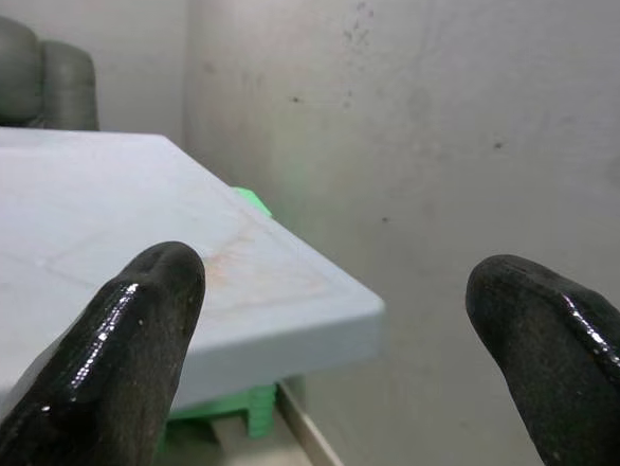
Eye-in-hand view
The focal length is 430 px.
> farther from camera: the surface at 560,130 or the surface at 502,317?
surface at 560,130
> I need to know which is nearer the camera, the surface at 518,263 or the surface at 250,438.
surface at 518,263
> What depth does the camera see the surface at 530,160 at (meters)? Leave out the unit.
0.540
